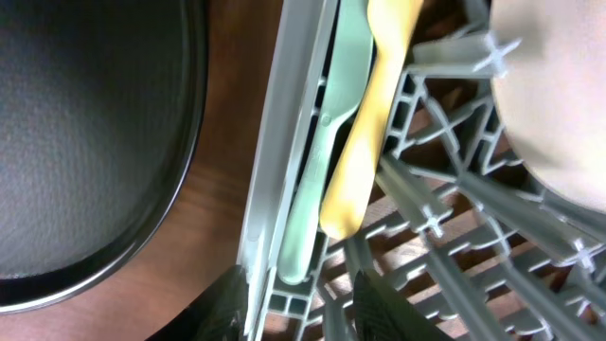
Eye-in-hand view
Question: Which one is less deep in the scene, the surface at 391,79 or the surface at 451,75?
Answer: surface at 451,75

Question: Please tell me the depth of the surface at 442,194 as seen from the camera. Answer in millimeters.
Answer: 176

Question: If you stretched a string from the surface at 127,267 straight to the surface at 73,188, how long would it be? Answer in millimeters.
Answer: 66

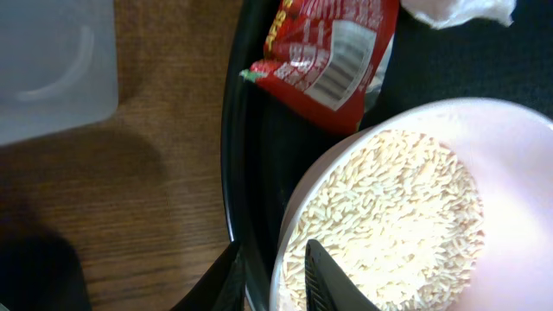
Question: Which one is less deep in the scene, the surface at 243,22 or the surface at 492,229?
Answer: surface at 243,22

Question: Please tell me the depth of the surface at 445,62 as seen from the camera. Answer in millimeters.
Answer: 131

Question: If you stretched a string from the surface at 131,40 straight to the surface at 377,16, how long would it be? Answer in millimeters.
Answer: 97

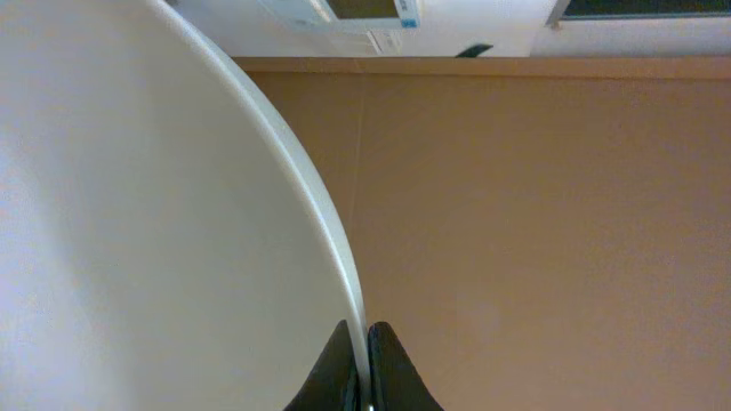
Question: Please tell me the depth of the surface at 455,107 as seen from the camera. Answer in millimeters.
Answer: 440

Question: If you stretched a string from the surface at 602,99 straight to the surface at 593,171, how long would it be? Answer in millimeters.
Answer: 79

